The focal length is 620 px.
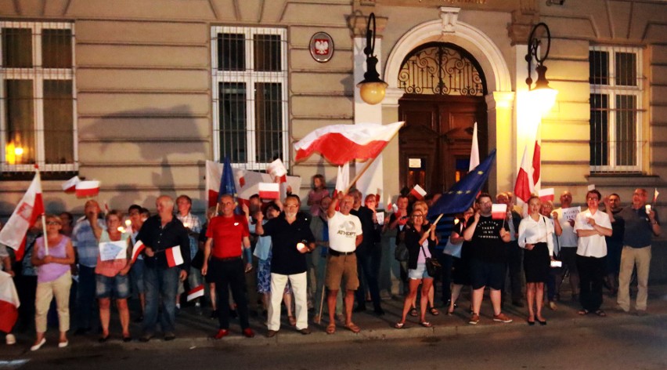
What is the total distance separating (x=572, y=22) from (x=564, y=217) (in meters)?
5.06

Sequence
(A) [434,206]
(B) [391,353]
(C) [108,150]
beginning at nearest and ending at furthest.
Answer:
(B) [391,353], (A) [434,206], (C) [108,150]

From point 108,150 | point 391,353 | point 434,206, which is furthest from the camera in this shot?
point 108,150

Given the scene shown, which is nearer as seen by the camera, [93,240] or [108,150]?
[93,240]

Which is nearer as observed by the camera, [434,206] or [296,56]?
[434,206]

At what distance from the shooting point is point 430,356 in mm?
7855

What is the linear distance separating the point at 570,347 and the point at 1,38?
36.3 feet

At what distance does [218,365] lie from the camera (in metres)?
7.43

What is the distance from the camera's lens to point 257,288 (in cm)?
945

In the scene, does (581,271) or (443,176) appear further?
(443,176)

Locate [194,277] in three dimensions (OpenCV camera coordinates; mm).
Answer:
(-2249, 1502, 10055)

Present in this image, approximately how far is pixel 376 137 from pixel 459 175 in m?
4.95

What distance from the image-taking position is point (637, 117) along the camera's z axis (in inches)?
558

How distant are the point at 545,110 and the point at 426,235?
5.36 metres

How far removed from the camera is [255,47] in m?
12.3

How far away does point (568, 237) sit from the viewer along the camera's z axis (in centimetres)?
1077

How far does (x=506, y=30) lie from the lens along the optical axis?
13.1 metres

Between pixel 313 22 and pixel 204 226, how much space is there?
4.84 meters

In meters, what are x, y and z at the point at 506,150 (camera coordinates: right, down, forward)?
(3.68, -0.72, 13.18)

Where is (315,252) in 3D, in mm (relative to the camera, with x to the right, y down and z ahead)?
(-295, 1073, 9953)

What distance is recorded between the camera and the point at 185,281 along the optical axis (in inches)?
414

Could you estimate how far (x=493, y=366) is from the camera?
7.29 m

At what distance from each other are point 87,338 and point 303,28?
22.7ft
